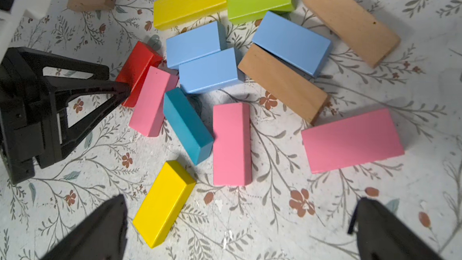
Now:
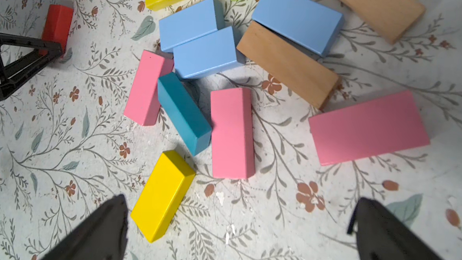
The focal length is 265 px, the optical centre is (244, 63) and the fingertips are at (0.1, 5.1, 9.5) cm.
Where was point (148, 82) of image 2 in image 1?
[154, 96]
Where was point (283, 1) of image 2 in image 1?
[280, 27]
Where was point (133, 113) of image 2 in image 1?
[138, 125]
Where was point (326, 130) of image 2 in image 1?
[317, 142]
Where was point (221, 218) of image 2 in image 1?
[219, 224]
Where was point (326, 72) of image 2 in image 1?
[317, 90]
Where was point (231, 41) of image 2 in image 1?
[233, 61]
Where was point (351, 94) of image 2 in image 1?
[338, 111]
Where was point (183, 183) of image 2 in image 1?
[185, 191]
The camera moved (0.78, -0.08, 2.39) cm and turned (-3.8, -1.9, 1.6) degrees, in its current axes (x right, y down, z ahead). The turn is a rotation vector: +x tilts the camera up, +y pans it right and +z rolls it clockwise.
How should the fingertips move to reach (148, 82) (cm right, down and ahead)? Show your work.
Match in image 1: (154, 96)
Lens distortion: small
Corrected for the turn = (154, 96) rotated by (3.8, 1.9, -1.6) degrees = (165, 80)
Shift in x = 165 - 148 = 17 px
Pixels from centre = 165 - 244 = -79 px
Depth = (focal length * move right - pixels from centre * move ahead) / shift = (265 * 0.78 - (-79) * 2.39) / 17 = (206.7 - (-188.81)) / 17 = 395.51 / 17 = 23.3 cm
Right of the camera = (x - centre x) * depth / focal length = (148 - 244) * 23.3 / 265 = -8.4 cm
Down from the camera = (y - centre y) * depth / focal length = (82 - 63) * 23.3 / 265 = 1.7 cm
Offset = (right, down, depth) - fingertips = (-8.4, 1.7, 23.3) - (0.1, 5.1, 9.5) = (-8.5, -3.4, 13.8) cm
Between the fingers? no
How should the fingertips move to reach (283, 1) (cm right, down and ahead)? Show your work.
Match in image 1: (280, 27)
Lens distortion: small
Corrected for the turn = (280, 27) rotated by (3.8, 1.9, -1.6) degrees = (288, 8)
Shift in y = 8 - 1 = 7 px, too small to triangulate
Depth ≈ 19.2 cm
Right of the camera ≈ 2.9 cm
Down from the camera ≈ -4.2 cm
Offset = (right, down, depth) - fingertips = (2.9, -4.2, 19.2) - (0.1, 5.1, 9.5) = (2.8, -9.3, 9.7) cm
Between the fingers? no
